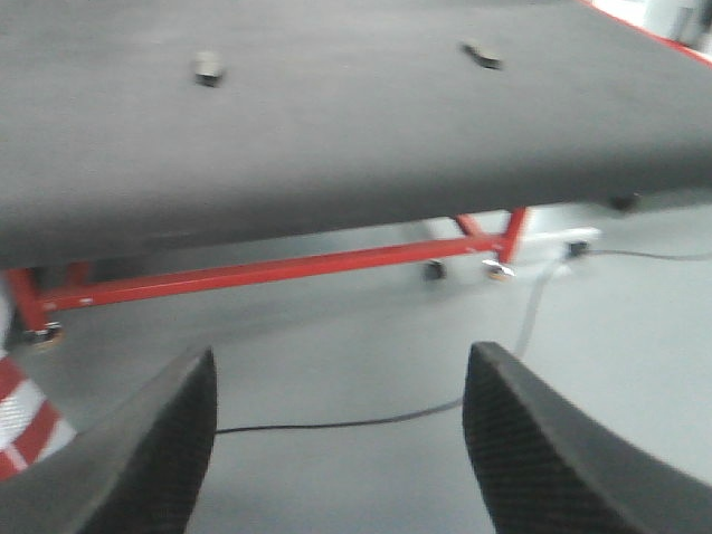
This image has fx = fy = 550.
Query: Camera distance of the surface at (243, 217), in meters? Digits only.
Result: 0.601
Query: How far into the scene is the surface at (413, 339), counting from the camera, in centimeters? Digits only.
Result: 153.8
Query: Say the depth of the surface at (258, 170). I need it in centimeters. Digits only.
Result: 61.4
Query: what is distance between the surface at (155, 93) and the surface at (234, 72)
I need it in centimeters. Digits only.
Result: 12.5
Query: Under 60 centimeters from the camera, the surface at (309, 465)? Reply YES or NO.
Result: NO
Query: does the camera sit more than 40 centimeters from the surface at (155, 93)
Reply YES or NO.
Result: YES
